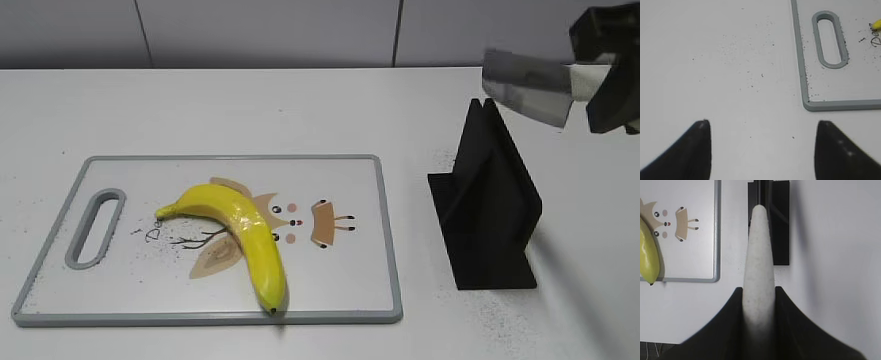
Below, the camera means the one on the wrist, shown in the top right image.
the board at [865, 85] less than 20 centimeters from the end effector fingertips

no

